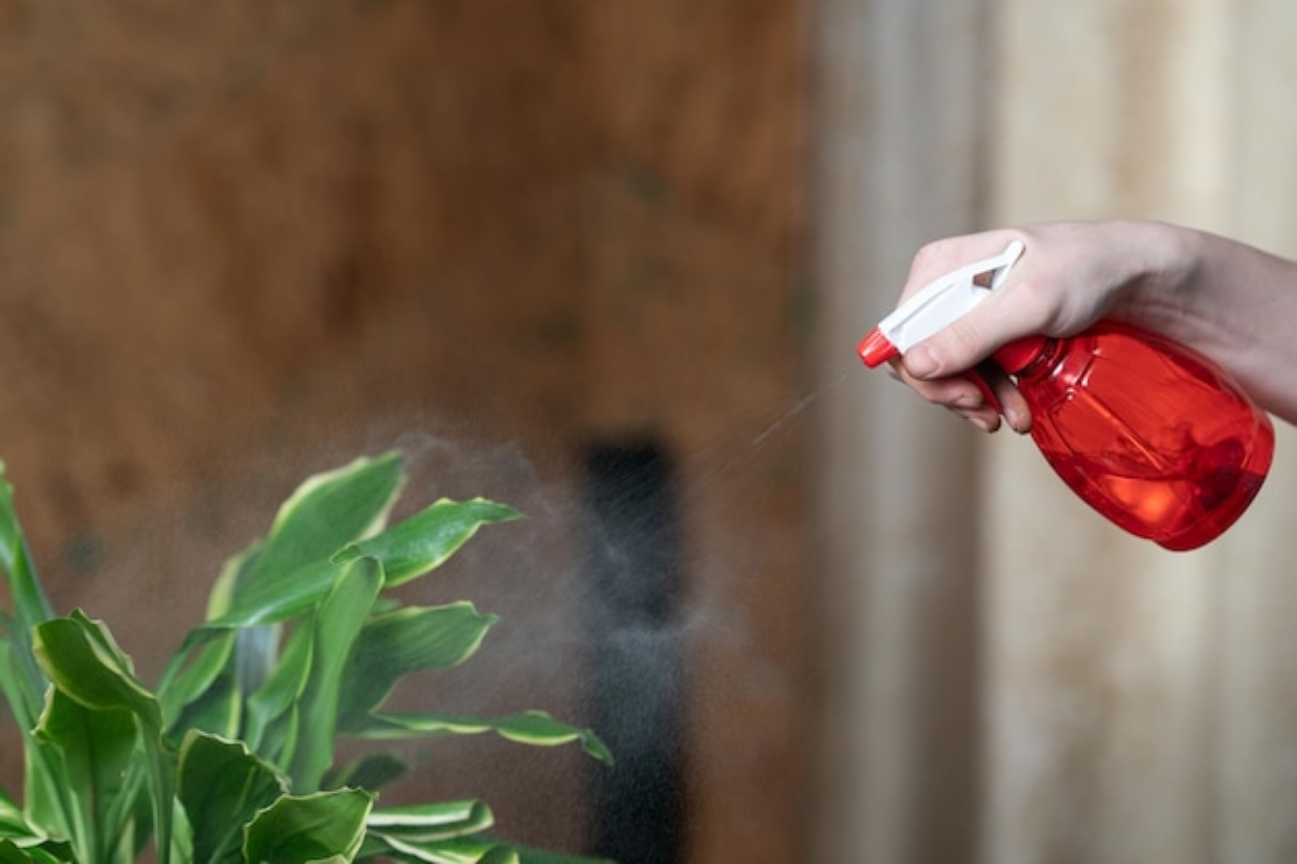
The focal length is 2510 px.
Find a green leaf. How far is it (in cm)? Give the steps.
Location: (475, 726)
Edges: (353, 730), (606, 744)
Size in pixels = √((606 - 353)² + (744 - 730)²) = 253 px
Actual size ≈ 13.2 cm
Distance = focal length × actual size / size in pixels = 2510 × 13.2 / 253 = 131.0 cm
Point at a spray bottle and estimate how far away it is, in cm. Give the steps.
Location: (1115, 411)
Edges: (912, 299), (1252, 494)
Size in pixels = √((1252 - 912)² + (494 - 299)²) = 392 px
Actual size ≈ 19.6 cm
Distance = focal length × actual size / size in pixels = 2510 × 19.6 / 392 = 125.5 cm
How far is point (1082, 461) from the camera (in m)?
1.265
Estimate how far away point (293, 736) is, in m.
1.333
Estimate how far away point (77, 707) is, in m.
1.225
